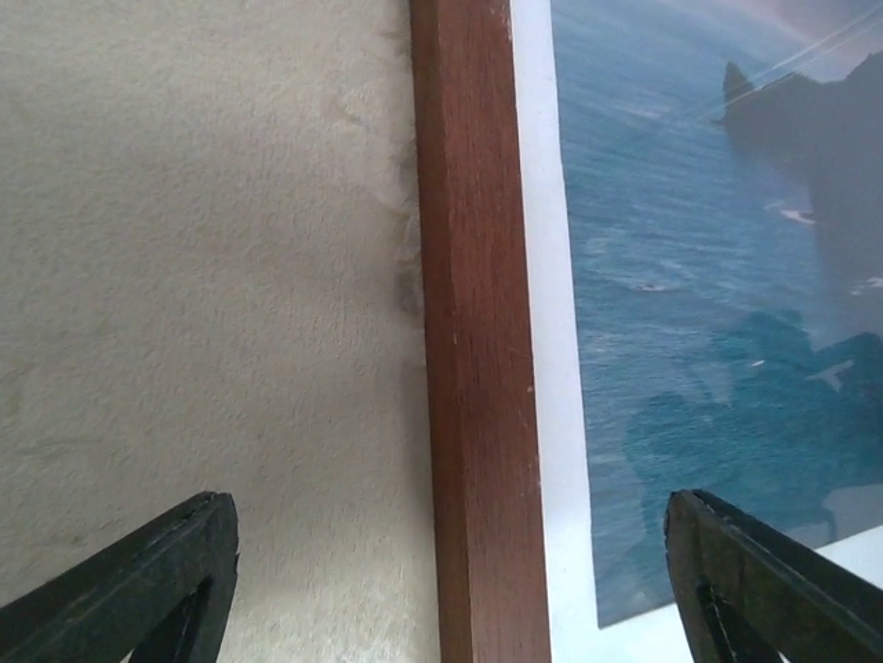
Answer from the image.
- gripper lateral delta to the wood strip near <479, 362>: right by 0.3 inches
- forward reach from the fingertips to the wood strip near <479, 362>: 1.6 inches
